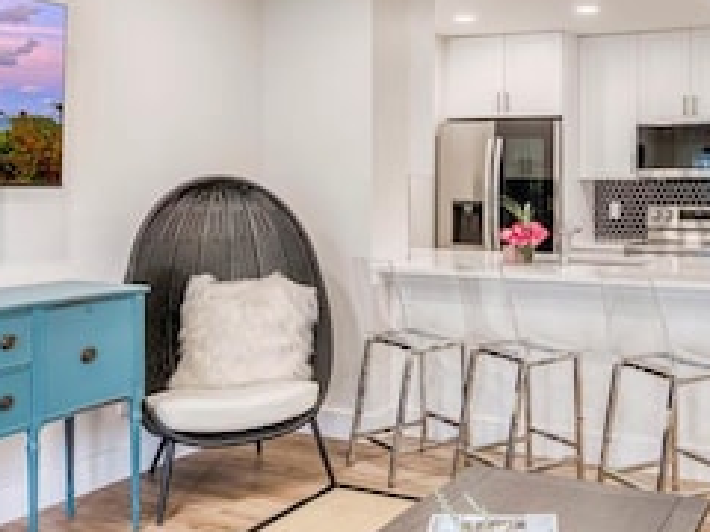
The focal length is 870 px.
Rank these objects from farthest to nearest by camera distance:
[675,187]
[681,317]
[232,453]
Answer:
[675,187]
[232,453]
[681,317]

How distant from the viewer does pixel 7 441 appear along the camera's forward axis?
378cm

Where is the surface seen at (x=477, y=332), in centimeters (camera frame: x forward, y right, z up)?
(442, 64, -33)

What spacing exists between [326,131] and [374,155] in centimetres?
30

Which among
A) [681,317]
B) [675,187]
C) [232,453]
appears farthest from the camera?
[675,187]

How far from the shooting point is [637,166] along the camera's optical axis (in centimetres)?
603

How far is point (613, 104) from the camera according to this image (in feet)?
20.1

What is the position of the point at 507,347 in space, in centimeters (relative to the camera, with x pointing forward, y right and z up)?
(403, 73, -37)

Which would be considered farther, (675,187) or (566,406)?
(675,187)

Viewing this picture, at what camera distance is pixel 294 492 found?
395cm

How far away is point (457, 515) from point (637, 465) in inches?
74.9

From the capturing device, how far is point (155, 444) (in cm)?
442

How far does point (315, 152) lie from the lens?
183 inches

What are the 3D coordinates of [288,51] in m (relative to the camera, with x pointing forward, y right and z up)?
(4.71, -0.33, 1.16)

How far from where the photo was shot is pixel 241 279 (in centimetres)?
425

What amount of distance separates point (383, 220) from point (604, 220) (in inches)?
103

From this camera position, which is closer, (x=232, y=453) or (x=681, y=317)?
(x=681, y=317)

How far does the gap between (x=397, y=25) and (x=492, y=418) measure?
2.13 m

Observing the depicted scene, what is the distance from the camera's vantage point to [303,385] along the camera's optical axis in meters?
3.82

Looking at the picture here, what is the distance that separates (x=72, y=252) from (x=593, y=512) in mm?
2516

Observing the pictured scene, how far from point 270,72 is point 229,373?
1.75m

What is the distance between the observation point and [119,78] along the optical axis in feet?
13.3
